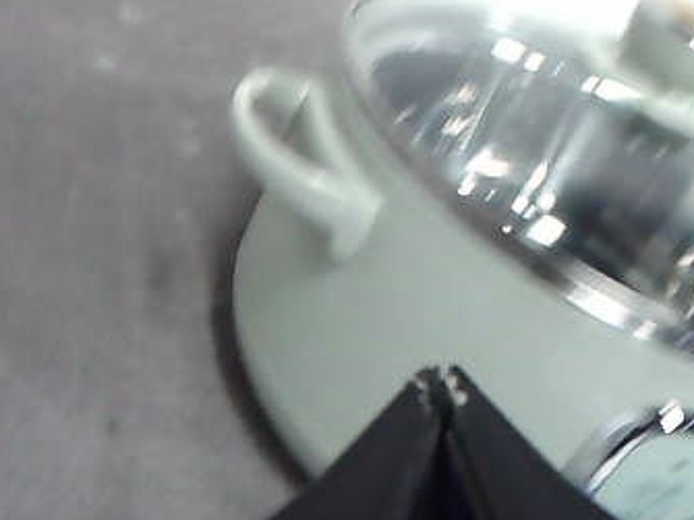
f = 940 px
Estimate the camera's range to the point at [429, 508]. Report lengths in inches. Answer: 4.4 in.
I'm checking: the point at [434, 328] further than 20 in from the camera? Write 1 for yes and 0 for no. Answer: 0
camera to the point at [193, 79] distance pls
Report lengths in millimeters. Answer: 569 mm.
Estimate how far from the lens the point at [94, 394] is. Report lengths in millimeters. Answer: 356 mm.
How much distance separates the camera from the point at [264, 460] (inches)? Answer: 14.2 in.
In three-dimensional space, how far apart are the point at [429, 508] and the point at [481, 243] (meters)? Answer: 0.163 m.
